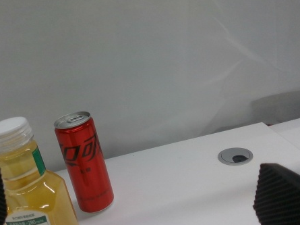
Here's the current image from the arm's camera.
forward gripper travel left to the slim red soda can at pixel (85, 161) (centimetres) ... 27.6
lateral correction for the slim red soda can at pixel (85, 161) ... left
